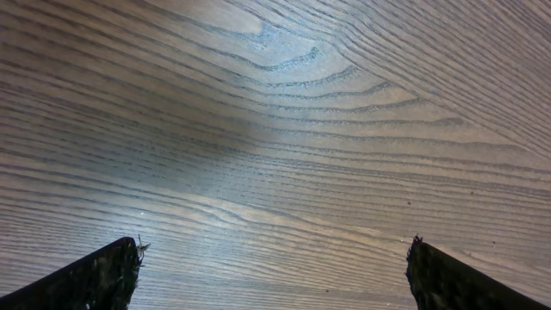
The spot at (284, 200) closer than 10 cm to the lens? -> No
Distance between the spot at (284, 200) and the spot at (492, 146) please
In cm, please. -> That's roughly 20.1 cm.
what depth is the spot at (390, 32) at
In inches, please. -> I'd estimate 7.5 in.
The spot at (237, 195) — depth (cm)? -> Maybe 20.6 cm.
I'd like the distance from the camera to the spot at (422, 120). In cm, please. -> 22.3 cm or so.
